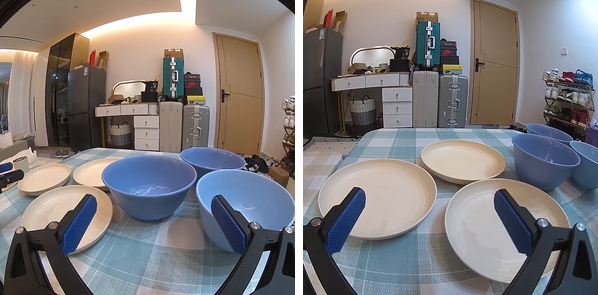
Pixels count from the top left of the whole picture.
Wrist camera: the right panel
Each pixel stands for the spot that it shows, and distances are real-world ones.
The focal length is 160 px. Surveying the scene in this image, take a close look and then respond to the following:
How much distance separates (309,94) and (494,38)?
3.463 m

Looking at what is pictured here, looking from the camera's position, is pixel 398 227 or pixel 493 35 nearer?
pixel 398 227

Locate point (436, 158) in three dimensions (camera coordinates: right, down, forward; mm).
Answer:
(-43, 32, 457)

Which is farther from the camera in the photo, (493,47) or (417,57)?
(493,47)

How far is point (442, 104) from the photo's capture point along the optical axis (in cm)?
215.9

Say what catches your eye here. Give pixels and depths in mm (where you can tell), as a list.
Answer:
- checked tabletop (408, 277)
- black bag (405, 53): 1874 mm

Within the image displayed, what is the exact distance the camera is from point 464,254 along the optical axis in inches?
7.10

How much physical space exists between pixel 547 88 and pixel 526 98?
99.1 cm

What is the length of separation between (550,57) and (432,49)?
6.692ft

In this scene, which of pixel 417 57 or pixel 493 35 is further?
pixel 493 35

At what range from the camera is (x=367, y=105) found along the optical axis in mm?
1929

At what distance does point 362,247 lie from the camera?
17.0 centimetres

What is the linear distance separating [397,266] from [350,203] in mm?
151

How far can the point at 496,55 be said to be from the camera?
260.0cm

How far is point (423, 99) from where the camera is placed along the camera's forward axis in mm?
2073

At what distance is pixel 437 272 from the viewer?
0.522 ft

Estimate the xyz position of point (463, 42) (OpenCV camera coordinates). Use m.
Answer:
(0.291, -1.887, 2.367)

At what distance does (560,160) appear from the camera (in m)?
0.378
